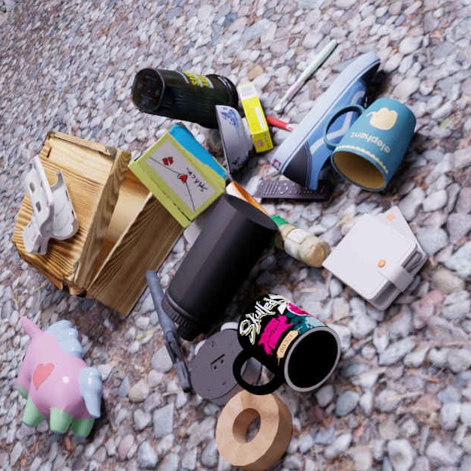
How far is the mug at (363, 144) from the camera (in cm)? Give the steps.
Edge pixels: (322, 138), (412, 138)
Actual size parallel to the image plane ≈ 11.7 cm
Size in the image = 412 - 322 = 90 px
Focal length ≈ 690 px
Distance from the camera = focal length × actual size / size in the image = 690 × 11.7 / 90 = 89.7 cm
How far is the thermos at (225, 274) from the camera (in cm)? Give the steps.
Edge pixels: (259, 209), (178, 334)
Actual size parallel to the image plane ≈ 20.3 cm
Size in the image = √((259 - 178)² + (334 - 209)²) = 149 px
Distance from the camera = focal length × actual size / size in the image = 690 × 20.3 / 149 = 94.0 cm
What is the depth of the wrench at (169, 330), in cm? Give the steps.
Edge pixels: (151, 270), (187, 392)
Actual size parallel to the image plane ≈ 18.6 cm
Size in the image = √((187 - 151)² + (392 - 270)²) = 127 px
Distance from the camera = focal length × actual size / size in the image = 690 × 18.6 / 127 = 101.1 cm
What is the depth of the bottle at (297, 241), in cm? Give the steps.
Edge pixels: (270, 218), (330, 250)
Actual size parallel to the image plane ≈ 9.2 cm
Size in the image = √((330 - 270)² + (250 - 218)²) = 68 px
Distance from the camera = focal length × actual size / size in the image = 690 × 9.2 / 68 = 93.4 cm
